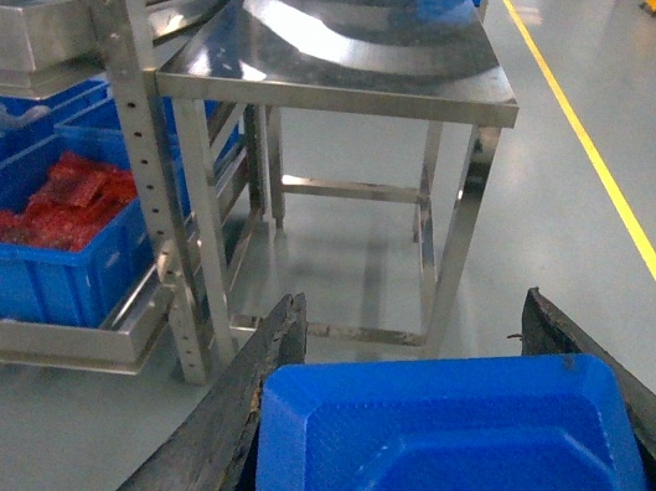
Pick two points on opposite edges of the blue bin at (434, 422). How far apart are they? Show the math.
Real size ≈ 4.7 cm
Edges: (261, 422), (628, 422)
Size in the image = 628 - 261 = 367 px
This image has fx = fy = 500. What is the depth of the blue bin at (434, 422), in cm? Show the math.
Distance = focal length × real size / size in the image = 500 × 4.7 / 367 = 6.4 cm
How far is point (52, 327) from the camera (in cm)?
85.0
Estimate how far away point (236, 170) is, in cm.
147.1
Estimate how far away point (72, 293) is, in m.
0.83
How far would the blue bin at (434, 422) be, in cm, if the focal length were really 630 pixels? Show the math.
Distance = focal length × real size / size in the image = 630 × 4.7 / 367 = 8.1 cm
